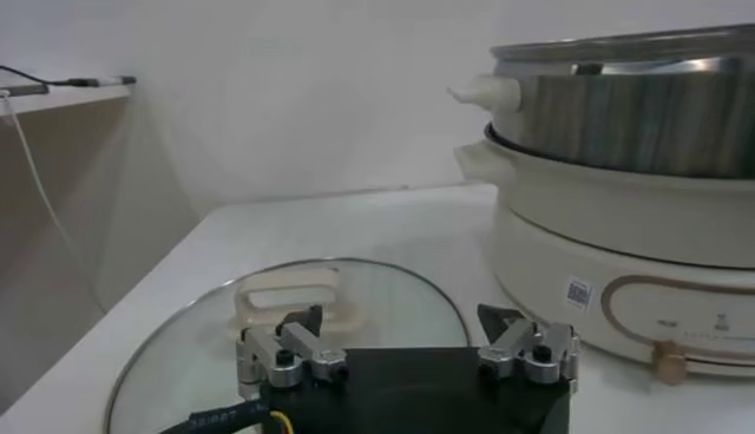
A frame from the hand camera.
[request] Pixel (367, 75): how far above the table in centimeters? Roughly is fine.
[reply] Roughly 19 cm.
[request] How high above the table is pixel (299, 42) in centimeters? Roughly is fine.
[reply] Roughly 24 cm.
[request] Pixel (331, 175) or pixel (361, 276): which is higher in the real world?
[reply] Pixel (331, 175).
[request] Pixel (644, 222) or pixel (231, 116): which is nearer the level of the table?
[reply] Pixel (644, 222).
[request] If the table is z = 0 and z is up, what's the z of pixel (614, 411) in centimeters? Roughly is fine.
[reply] Roughly 0 cm.
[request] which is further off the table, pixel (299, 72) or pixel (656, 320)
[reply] Pixel (299, 72).
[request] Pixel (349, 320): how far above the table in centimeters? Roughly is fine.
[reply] Roughly 3 cm.
